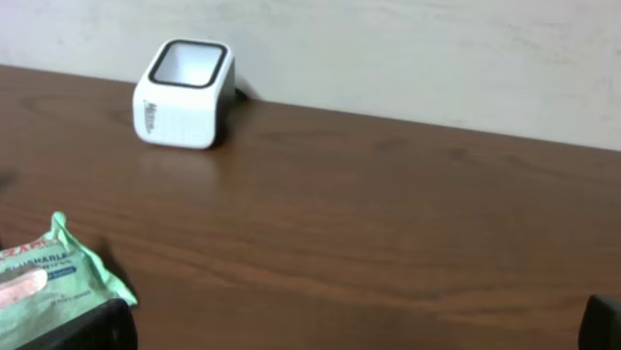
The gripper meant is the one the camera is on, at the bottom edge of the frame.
Ignoring left-right and up-down, how far ahead of the fingers along the gripper's pointing direction is the green wipes packet?
12.8 centimeters

Left/right offset of the green wipes packet with respect to the end effector?
19.3 centimeters left

